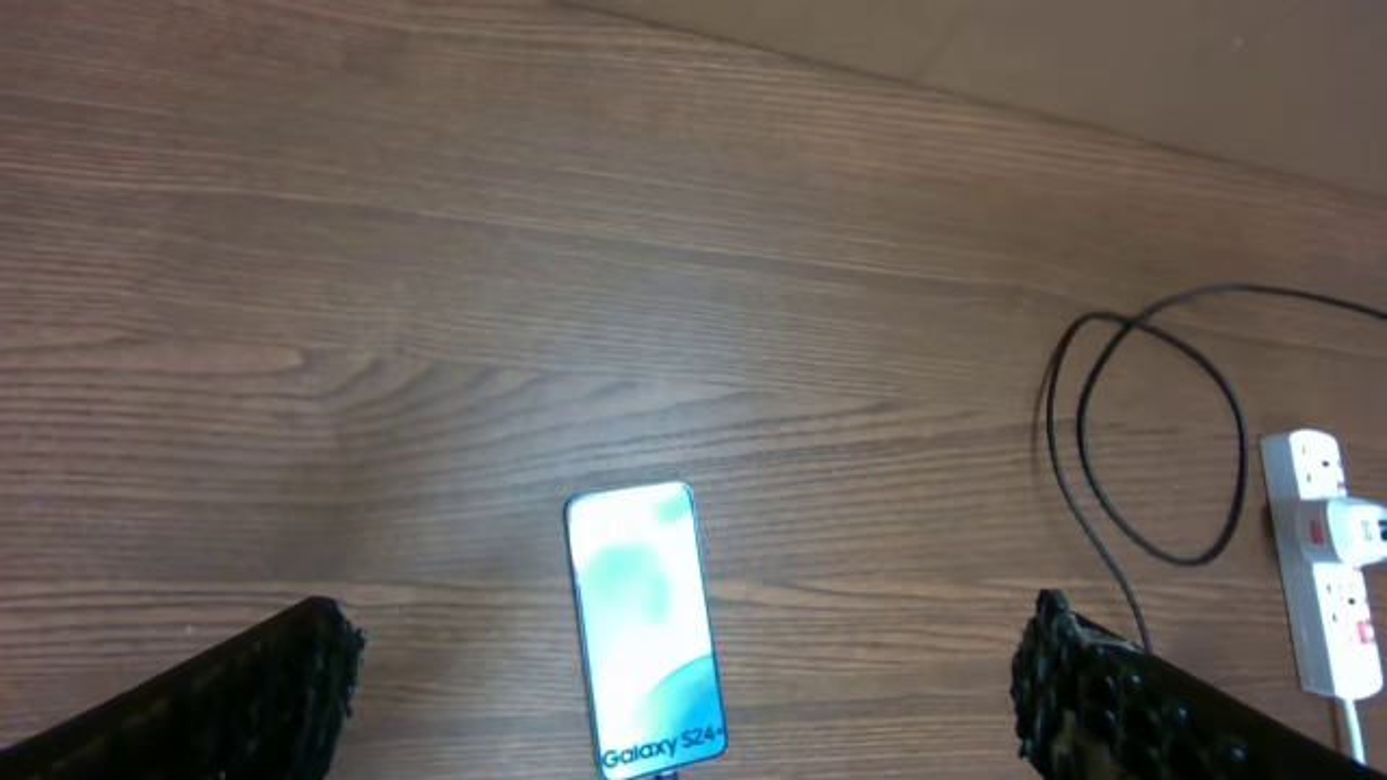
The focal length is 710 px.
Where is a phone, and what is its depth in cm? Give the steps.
Location: (633, 527)
Edge pixels: (582, 639), (709, 622)
Size in the image = sqrt((709 - 582)^2 + (639 - 622)^2) = 128 px
Physical size: about 7.4 cm
Distance from the camera = focal length * physical size / size in the image = 710 * 7.4 / 128 = 41.0 cm
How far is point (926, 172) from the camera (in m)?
0.541
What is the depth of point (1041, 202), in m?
0.571
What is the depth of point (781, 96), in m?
0.514
